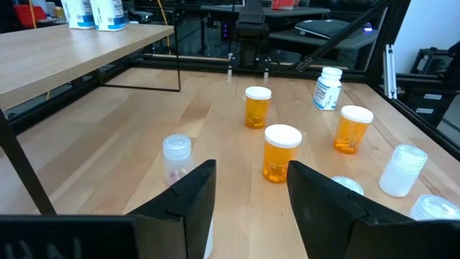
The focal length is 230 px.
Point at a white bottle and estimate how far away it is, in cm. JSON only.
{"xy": [328, 85], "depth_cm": 48.5}
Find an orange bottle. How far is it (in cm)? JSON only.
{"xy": [356, 116], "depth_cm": 34.4}
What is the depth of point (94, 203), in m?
0.27
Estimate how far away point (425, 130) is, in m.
0.46
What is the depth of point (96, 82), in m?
0.57
